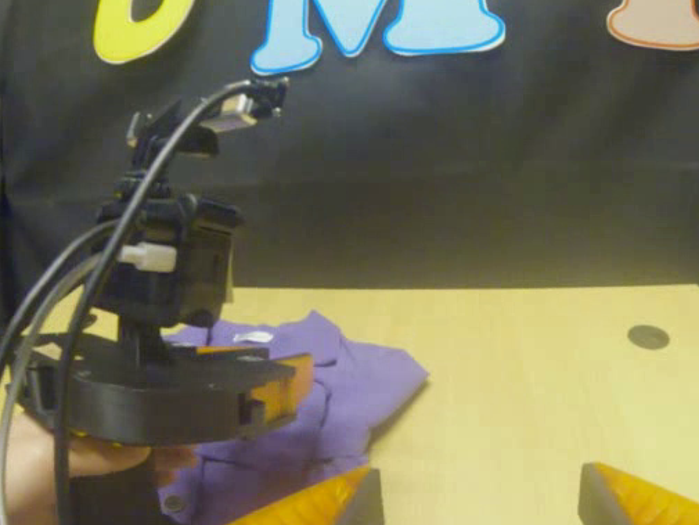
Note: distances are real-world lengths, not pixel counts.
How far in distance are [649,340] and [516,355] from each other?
0.515ft

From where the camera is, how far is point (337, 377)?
1.337ft

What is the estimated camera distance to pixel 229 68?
1.934ft

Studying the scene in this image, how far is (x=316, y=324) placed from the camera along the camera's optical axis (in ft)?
1.64

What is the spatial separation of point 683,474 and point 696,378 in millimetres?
142

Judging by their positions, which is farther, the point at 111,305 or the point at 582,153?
the point at 582,153

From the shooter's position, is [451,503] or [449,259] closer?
[451,503]

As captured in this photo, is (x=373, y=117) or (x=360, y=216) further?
(x=360, y=216)

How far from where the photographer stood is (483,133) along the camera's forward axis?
0.51 m

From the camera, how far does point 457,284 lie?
0.61m

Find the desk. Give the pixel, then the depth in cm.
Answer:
(536, 413), 34.3 cm

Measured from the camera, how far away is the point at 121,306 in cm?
20.5

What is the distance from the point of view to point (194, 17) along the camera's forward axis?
578 mm

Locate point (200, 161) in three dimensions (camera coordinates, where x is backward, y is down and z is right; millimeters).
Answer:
(-650, -172, -239)

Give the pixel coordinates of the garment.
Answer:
[341,385]

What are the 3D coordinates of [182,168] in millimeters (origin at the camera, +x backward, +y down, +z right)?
(-667, -165, -276)

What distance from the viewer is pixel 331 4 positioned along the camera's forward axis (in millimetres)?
501

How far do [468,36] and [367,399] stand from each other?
1.496ft

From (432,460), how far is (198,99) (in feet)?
2.06
